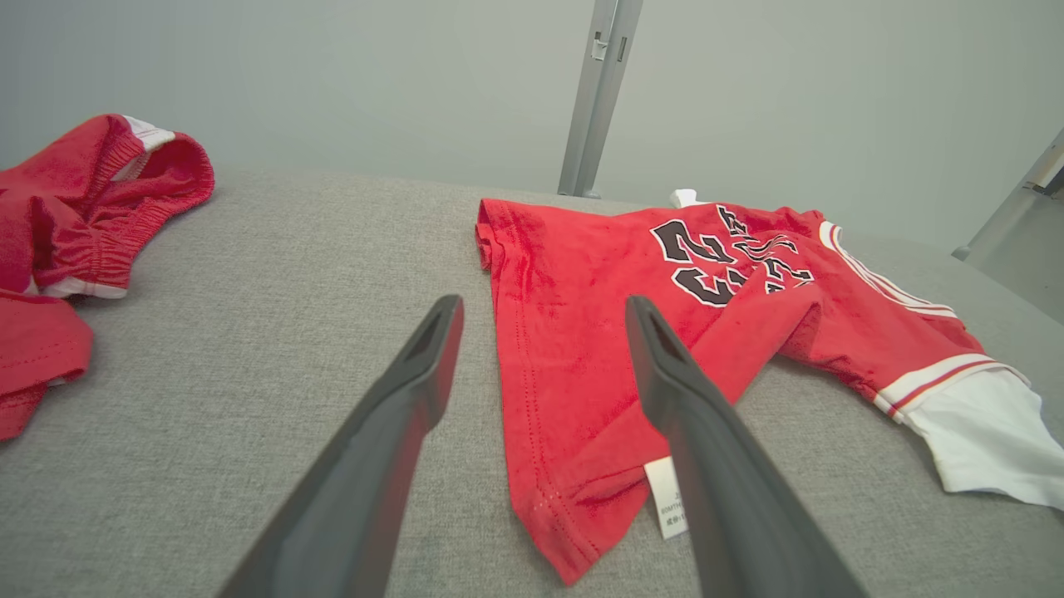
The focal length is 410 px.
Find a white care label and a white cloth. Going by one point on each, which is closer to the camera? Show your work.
White care label: pixel (659, 468), depth ≈ 17.5 cm
White cloth: pixel (977, 420), depth ≈ 21.8 cm
Depths: 17.5 < 21.8
Closer: white care label
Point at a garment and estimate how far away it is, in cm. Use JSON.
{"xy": [748, 275], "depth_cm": 31.7}
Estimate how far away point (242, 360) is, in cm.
19.7
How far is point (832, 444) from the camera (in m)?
0.21
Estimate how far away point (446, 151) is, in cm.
64.6
